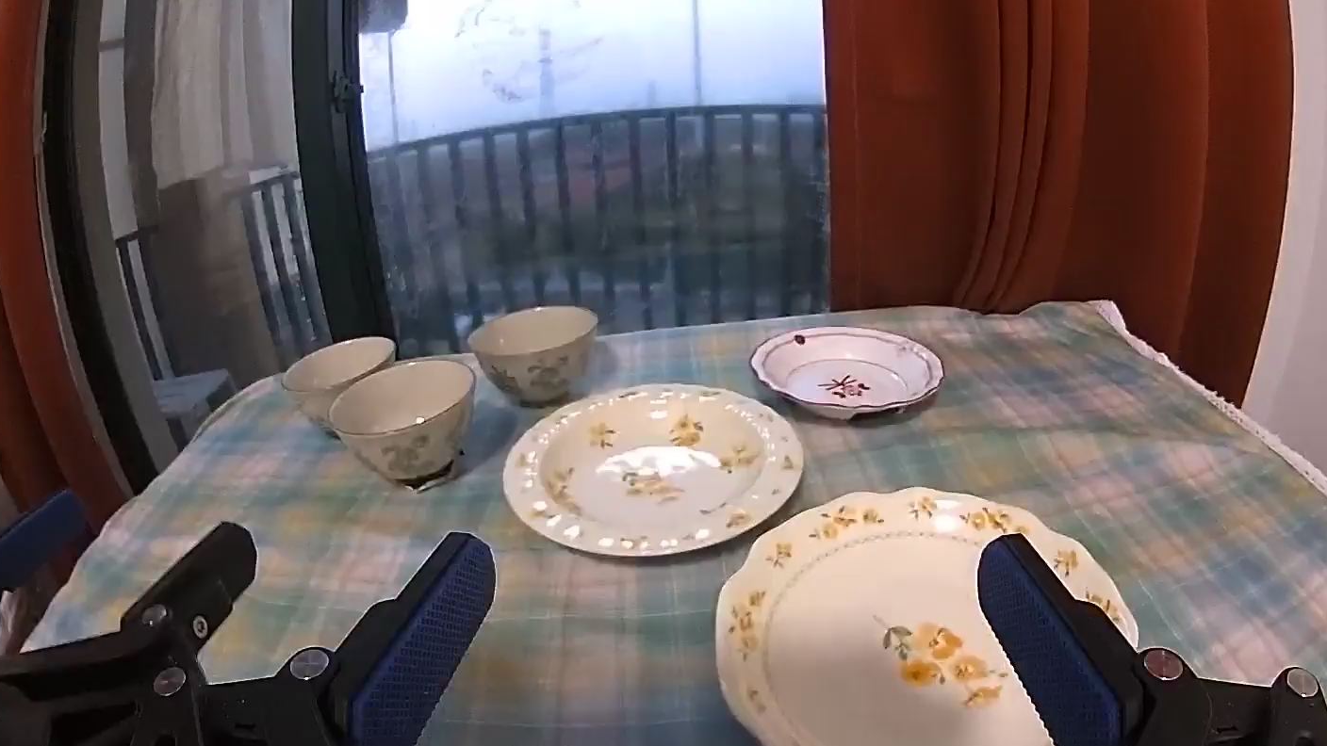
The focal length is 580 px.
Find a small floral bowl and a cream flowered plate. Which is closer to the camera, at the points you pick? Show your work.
Small floral bowl: pixel (413, 427), depth ≈ 35.1 cm
Cream flowered plate: pixel (644, 469), depth ≈ 41.6 cm
Depths: 35.1 < 41.6
Closer to the camera: small floral bowl
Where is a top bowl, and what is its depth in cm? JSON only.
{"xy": [335, 367], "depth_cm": 49.3}
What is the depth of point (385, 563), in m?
0.321
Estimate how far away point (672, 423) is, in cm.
45.7
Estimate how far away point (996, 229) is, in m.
0.601
